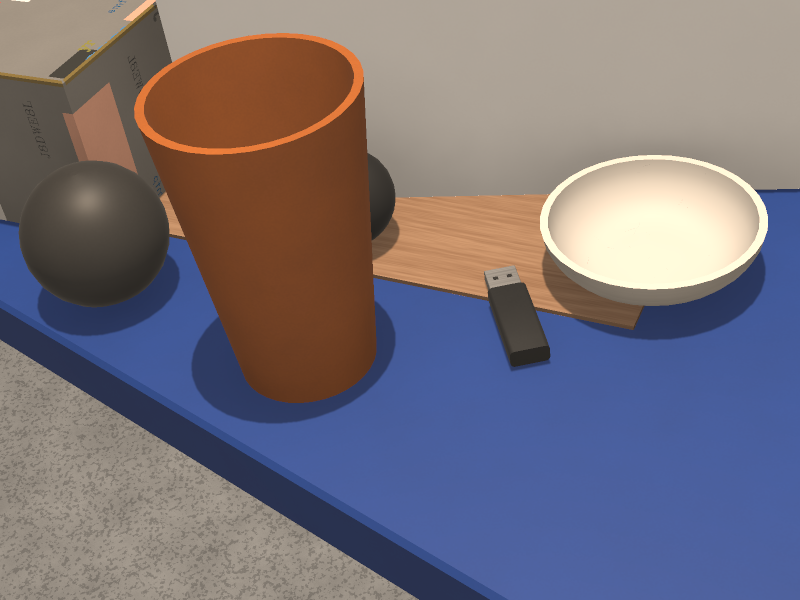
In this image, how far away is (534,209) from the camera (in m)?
0.49

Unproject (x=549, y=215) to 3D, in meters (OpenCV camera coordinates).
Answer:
(0.056, -0.032, 0.455)

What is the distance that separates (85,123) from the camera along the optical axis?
47.8 centimetres

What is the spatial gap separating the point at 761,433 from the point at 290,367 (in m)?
0.16

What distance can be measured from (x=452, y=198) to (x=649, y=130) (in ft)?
0.28

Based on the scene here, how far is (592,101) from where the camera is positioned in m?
0.47

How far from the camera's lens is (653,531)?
1.203 feet

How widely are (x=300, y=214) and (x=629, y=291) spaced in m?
0.12

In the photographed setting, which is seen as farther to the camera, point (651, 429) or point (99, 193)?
point (99, 193)

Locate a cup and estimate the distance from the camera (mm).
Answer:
(273, 202), 362 mm

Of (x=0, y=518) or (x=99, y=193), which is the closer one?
(x=99, y=193)

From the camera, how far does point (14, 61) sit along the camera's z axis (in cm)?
47.9

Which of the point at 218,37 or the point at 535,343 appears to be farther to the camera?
the point at 218,37

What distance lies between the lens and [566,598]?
1.155ft

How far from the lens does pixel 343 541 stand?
402 millimetres

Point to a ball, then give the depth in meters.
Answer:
(94, 233), 0.444 meters

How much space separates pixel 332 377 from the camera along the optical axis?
1.382 ft

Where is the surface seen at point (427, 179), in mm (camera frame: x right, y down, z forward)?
(11, -50, 505)

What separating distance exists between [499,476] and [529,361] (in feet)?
0.17
